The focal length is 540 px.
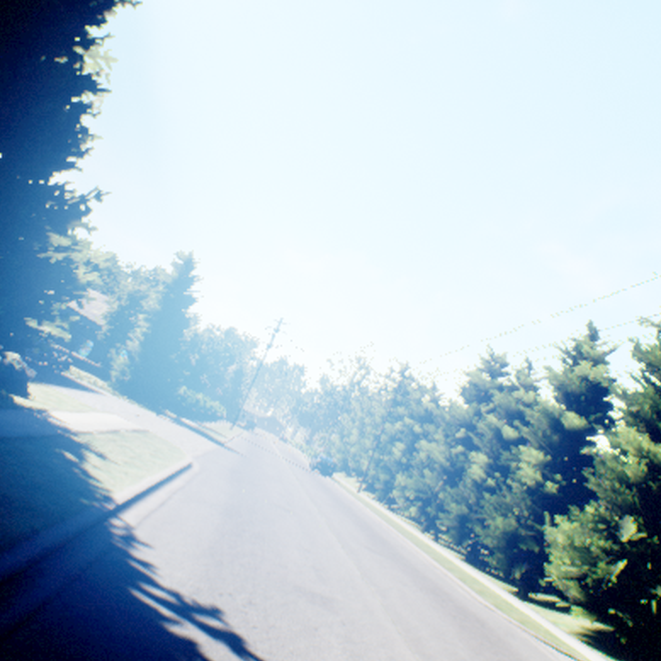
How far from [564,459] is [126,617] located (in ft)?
76.2

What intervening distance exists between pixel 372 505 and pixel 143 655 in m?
34.9

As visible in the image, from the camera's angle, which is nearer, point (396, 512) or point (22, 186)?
point (22, 186)

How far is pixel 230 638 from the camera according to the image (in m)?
5.26

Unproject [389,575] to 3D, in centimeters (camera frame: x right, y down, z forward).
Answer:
(128, 546, 1307)

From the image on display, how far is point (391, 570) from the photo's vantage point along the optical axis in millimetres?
13954

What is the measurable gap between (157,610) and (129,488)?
396 centimetres

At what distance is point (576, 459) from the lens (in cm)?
2436

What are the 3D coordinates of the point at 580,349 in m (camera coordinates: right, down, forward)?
(11.20, 0.71, 25.79)

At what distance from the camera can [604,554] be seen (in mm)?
18355

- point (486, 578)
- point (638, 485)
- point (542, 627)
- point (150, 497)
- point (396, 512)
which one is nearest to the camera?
point (150, 497)

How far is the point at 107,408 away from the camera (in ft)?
66.4

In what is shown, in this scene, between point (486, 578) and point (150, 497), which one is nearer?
point (150, 497)

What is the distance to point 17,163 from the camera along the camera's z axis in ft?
39.6

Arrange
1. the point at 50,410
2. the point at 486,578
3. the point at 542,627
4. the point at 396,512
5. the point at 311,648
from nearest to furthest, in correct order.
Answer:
the point at 311,648 → the point at 50,410 → the point at 542,627 → the point at 486,578 → the point at 396,512

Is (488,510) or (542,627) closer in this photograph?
(542,627)

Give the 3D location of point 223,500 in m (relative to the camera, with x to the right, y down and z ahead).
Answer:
(-2.45, 3.76, 12.49)

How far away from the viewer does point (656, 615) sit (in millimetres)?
17877

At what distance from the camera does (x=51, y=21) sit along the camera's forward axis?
11271mm

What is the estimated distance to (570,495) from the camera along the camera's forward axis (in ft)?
77.3

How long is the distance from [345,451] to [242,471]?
49724 mm

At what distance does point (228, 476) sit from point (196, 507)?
6.80m

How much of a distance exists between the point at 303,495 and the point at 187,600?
17.4 metres
